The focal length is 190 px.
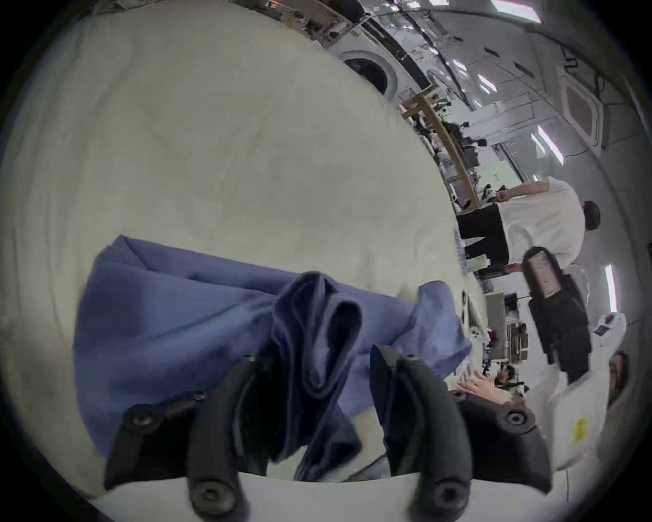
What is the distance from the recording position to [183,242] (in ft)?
0.32

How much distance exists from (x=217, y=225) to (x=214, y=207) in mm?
14

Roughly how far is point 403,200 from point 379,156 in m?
0.10

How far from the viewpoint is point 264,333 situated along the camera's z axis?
10.7 centimetres

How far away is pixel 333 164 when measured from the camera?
0.712ft

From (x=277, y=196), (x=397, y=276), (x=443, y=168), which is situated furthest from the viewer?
(x=443, y=168)

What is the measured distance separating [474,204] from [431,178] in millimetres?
1617

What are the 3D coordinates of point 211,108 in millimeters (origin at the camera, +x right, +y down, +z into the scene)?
(-106, -141, 119)

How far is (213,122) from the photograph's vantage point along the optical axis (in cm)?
12.1

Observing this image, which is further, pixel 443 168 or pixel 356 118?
pixel 443 168

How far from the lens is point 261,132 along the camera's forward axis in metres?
0.15

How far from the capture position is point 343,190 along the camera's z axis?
217 millimetres

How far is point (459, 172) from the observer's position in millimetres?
1360

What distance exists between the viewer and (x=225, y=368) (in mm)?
88

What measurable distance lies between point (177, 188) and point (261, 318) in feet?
0.34

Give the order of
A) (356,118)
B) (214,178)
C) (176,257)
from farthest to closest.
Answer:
(356,118) > (214,178) > (176,257)

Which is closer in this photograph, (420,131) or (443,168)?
(420,131)

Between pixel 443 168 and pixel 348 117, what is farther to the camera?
pixel 443 168

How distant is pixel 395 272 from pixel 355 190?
0.12 meters

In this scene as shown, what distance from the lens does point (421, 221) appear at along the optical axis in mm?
394

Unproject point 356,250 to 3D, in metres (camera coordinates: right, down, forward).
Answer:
(0.032, -0.012, 0.207)

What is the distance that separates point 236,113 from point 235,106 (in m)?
0.01

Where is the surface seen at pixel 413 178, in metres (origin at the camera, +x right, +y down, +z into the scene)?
(0.225, -0.216, 0.442)
